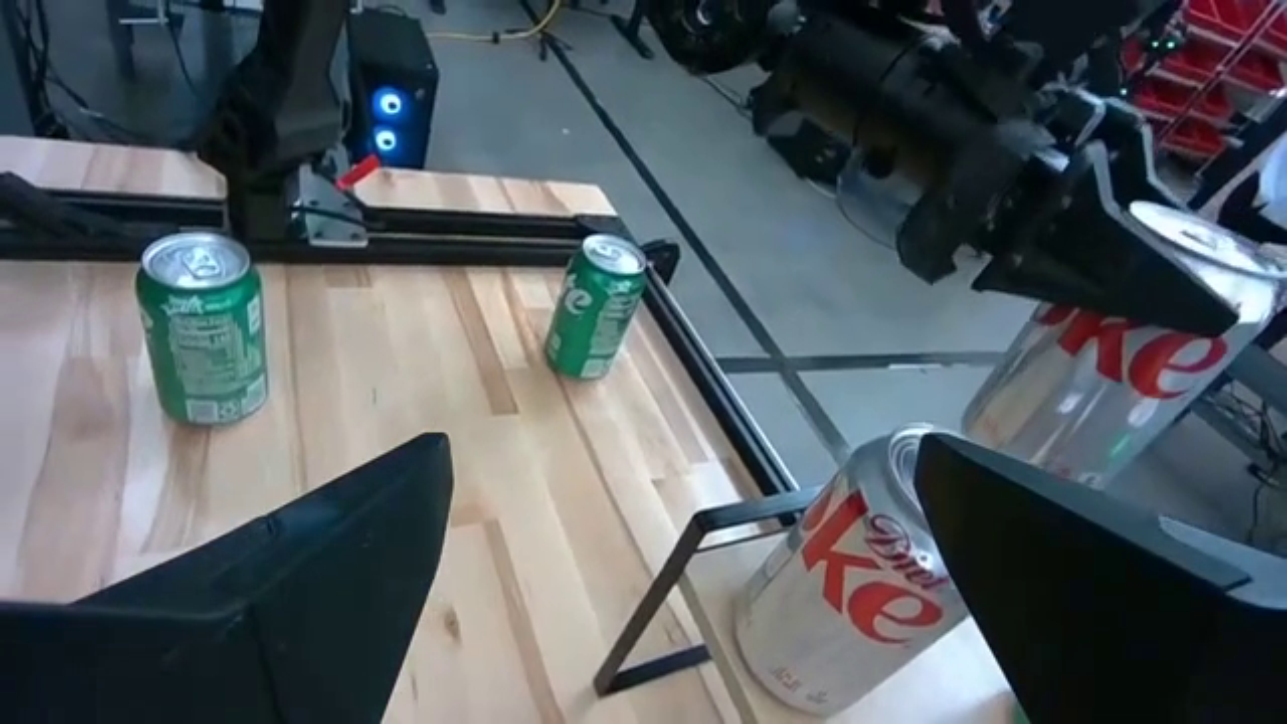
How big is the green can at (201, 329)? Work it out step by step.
Physical size ≈ 12.4 cm
Edges: (194, 232), (209, 422)
Size in pixels = √((209 - 194)² + (422 - 232)²) = 191 px
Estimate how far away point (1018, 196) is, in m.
0.226
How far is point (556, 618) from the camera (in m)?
0.420
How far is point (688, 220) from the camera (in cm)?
268.9
